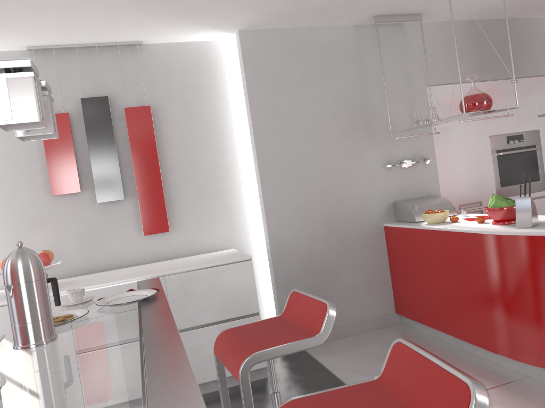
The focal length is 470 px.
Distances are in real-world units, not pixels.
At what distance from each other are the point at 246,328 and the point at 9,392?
1.19 m

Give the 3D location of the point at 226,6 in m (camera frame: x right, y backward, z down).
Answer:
(-0.31, -3.22, -1.35)

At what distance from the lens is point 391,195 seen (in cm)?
411

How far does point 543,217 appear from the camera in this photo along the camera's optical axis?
10.2 ft

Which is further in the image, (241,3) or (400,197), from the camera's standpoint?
(400,197)

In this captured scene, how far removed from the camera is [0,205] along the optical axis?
3.44 meters

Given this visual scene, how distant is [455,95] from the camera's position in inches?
169

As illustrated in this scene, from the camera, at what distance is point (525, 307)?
272cm

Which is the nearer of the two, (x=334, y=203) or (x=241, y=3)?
(x=241, y=3)

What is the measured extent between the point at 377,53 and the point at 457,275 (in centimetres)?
202

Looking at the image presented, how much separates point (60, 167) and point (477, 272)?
3010 millimetres

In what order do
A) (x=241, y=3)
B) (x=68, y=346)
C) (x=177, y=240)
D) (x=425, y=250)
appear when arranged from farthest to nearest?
(x=177, y=240)
(x=425, y=250)
(x=241, y=3)
(x=68, y=346)

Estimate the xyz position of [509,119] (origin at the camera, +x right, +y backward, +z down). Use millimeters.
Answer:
(2247, -4473, -805)

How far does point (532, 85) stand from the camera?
4.55 metres

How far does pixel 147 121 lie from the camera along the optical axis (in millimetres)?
3678

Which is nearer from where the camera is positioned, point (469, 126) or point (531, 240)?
point (531, 240)

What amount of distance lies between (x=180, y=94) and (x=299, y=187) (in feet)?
4.03

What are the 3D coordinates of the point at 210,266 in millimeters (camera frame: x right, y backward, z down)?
(-419, -3187, 422)

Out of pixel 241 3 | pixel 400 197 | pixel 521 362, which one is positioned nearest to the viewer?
pixel 521 362

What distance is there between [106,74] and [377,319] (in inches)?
117

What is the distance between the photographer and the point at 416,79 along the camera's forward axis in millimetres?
4188

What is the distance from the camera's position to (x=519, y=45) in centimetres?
451

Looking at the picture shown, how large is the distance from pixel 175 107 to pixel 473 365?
9.42ft
